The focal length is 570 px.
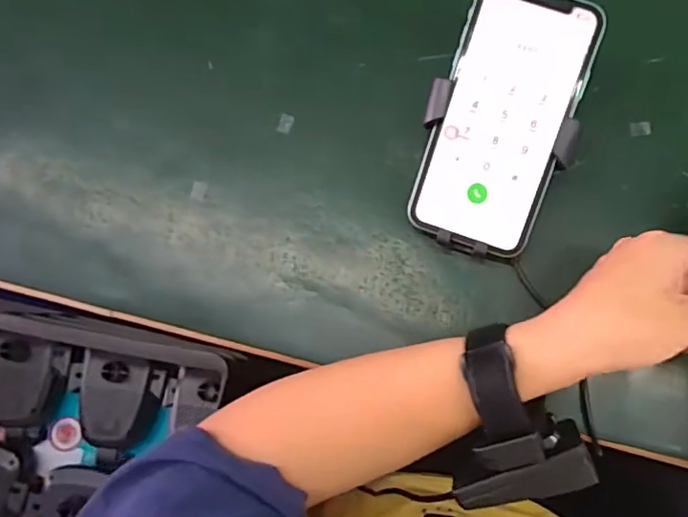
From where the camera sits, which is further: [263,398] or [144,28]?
[144,28]

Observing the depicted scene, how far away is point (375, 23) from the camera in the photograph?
0.389 m

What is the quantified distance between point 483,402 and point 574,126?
17.0cm

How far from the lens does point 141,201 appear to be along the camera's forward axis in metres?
0.398

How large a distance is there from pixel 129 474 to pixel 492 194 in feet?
0.802

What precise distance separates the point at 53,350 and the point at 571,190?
49.0cm

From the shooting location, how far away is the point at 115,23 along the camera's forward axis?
0.397 meters

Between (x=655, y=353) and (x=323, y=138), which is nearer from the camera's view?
(x=655, y=353)

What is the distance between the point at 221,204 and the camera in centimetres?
39.2

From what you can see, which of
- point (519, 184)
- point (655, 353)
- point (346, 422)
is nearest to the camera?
point (655, 353)

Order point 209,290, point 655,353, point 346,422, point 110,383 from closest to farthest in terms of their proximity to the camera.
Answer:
point 655,353 → point 346,422 → point 209,290 → point 110,383

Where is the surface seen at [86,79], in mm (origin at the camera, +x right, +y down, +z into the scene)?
(-160, -112, 400)

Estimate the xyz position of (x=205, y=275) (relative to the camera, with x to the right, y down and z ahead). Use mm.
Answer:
(-87, 12, 387)

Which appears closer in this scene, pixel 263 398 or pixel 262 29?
pixel 263 398

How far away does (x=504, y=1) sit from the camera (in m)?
0.322

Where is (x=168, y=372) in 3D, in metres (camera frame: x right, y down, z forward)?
(-0.161, 0.108, 0.561)

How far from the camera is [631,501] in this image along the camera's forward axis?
1.481 ft

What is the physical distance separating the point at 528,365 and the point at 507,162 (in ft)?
0.419

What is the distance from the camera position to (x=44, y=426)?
0.582m

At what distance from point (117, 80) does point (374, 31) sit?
0.550 feet

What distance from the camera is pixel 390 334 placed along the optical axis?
360mm

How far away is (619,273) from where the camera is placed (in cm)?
26.8

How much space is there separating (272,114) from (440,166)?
0.122 m
